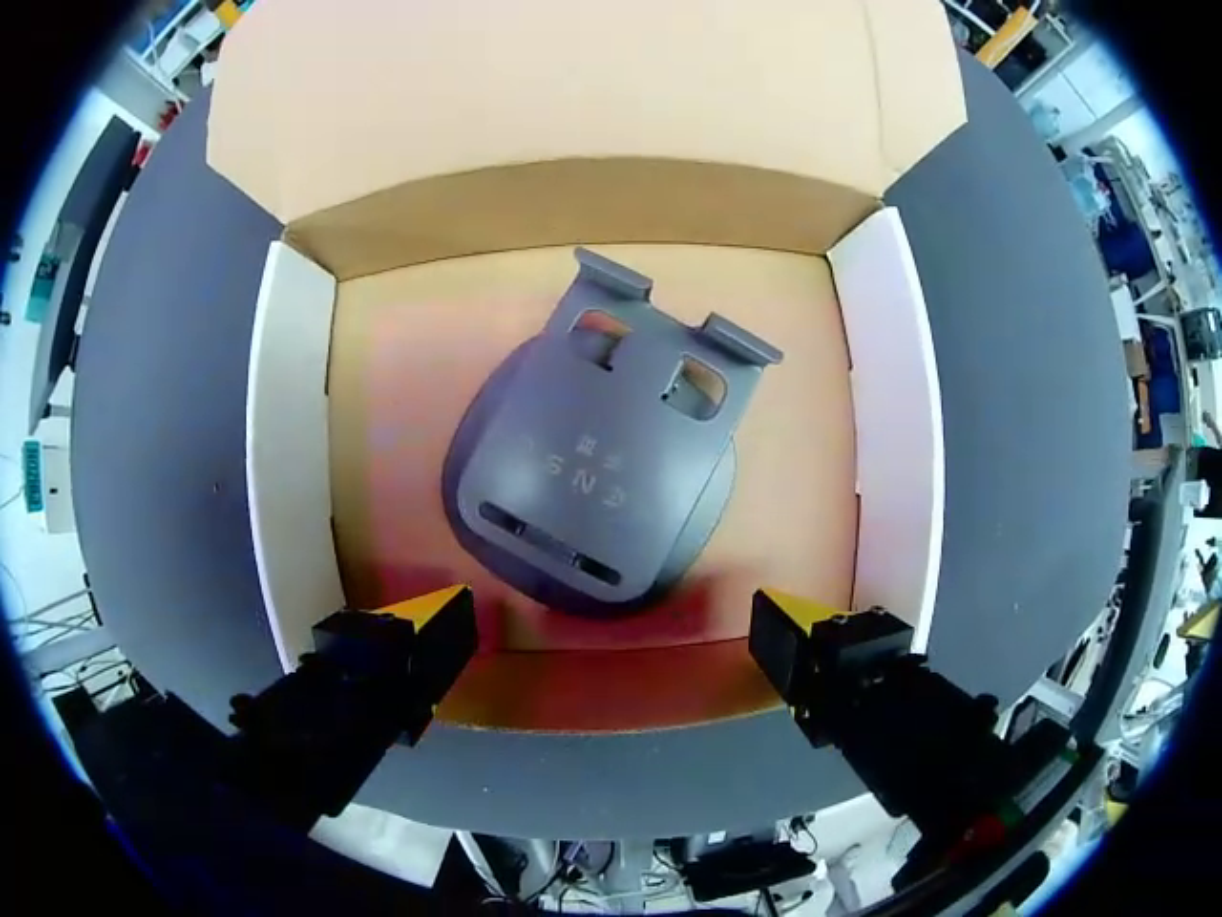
| estimated width of the grey metal phone stand (m) | 0.081 |
